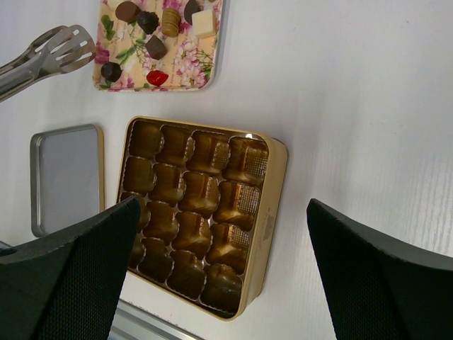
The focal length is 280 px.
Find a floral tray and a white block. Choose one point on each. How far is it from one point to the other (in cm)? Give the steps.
Floral tray: at (189, 60), depth ≈ 34.9 cm
White block: at (203, 20), depth ≈ 32.1 cm
Offset across the image ≈ 4.1 cm
Depth offset = 34.9 − 32.1 = 2.8 cm
Total distance = √(offset across the image² + depth offset²) = √(4.1² + 2.8²) = 5.0 cm
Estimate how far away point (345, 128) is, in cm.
26.7
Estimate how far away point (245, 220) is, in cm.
29.2
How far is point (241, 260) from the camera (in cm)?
29.1
